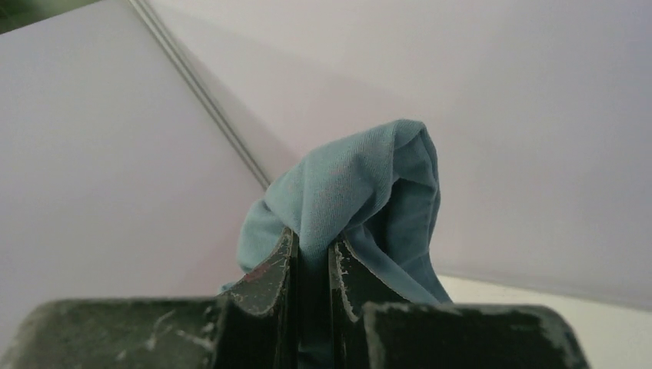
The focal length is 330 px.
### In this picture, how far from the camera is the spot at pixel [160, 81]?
86.2 centimetres

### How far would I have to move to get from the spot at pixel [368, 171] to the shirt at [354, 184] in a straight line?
0.8 centimetres

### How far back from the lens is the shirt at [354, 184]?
12.1 centimetres

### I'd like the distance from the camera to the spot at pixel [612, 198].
46.7 centimetres

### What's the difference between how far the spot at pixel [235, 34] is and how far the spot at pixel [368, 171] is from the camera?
59.8 centimetres

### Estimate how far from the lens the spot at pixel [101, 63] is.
78.0 centimetres

